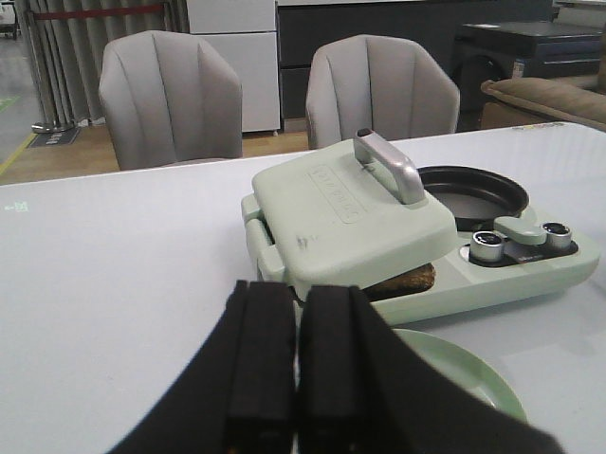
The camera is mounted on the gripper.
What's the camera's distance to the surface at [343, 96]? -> approximately 1425 mm
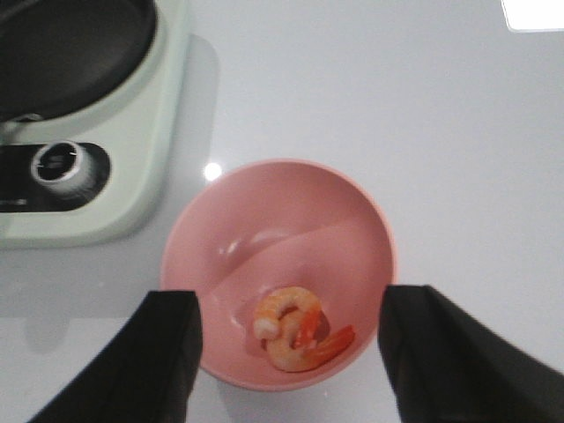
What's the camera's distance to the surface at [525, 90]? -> approximately 345 mm
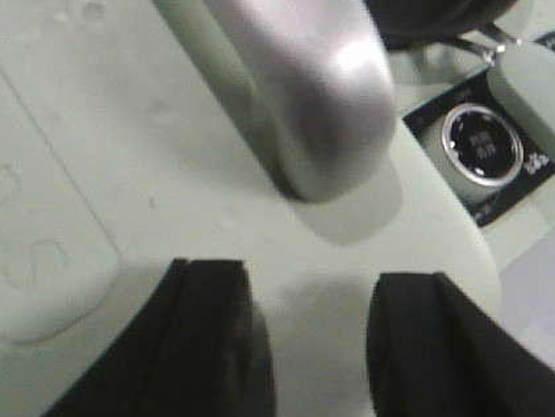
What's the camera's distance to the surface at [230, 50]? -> approximately 139 mm
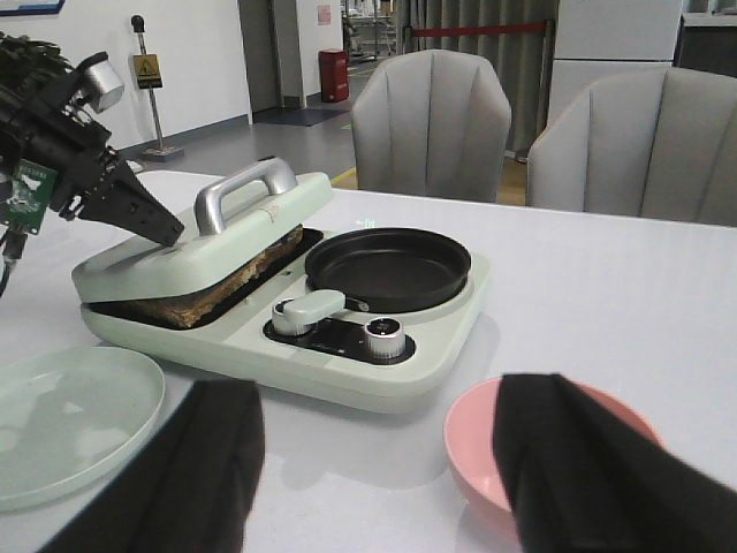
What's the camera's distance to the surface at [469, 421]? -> approximately 387 mm
